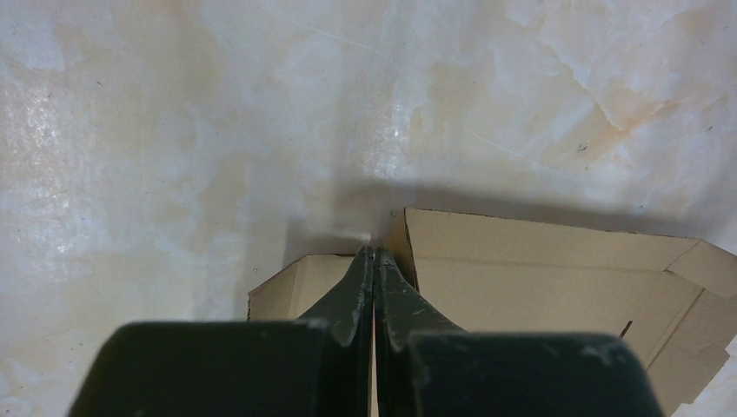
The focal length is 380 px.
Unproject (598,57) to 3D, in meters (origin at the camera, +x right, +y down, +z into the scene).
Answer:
(0.100, -0.067, 0.166)

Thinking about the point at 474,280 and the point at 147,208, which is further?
the point at 474,280

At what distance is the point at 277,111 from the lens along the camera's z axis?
13.5cm

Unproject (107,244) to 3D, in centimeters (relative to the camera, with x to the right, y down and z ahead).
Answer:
(-9.8, 1.3, 13.6)

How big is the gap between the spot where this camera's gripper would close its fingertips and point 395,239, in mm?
22

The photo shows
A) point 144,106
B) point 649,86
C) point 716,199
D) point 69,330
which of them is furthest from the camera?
point 716,199

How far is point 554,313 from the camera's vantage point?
220 millimetres

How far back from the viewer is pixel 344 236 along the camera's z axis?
0.164 metres

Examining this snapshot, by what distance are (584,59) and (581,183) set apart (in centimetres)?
6.2

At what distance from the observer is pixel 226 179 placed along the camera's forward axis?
0.457ft

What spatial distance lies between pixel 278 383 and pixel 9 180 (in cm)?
14.3

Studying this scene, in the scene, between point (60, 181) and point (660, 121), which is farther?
point (660, 121)

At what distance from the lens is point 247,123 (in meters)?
0.134

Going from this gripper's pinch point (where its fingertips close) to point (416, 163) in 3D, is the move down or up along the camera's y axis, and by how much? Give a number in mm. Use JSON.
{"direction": "up", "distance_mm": 38}

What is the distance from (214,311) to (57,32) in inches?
4.36

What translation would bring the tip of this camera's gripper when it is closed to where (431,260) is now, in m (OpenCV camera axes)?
(0.027, 0.005, 0.030)

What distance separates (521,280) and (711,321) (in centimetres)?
15.8

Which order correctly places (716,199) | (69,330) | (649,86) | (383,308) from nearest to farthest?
(383,308) → (69,330) → (649,86) → (716,199)

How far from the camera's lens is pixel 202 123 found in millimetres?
130

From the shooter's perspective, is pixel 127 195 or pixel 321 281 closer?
pixel 127 195

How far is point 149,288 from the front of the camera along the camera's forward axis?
0.147m

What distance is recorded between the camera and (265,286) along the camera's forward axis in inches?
6.36

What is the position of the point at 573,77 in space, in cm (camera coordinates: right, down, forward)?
(8.8, -5.8, 16.6)

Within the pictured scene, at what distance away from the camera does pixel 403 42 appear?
0.455ft

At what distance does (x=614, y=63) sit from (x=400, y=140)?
0.353 feet

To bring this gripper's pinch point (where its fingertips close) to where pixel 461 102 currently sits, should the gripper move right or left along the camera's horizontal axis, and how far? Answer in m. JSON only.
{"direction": "right", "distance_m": 0.036}

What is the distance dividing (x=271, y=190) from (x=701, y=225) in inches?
10.48
